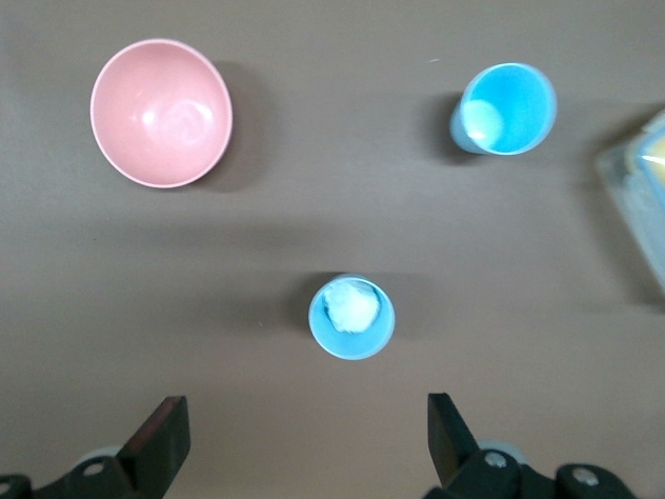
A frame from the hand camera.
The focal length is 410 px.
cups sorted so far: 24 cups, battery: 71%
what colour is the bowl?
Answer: the bowl is pink.
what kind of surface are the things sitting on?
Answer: they're on a plain, smooth grey-brown surface.
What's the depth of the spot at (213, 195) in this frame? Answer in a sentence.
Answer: I'd say 44.2 centimeters.
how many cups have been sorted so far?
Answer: 24 cups
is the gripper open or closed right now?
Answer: it's open
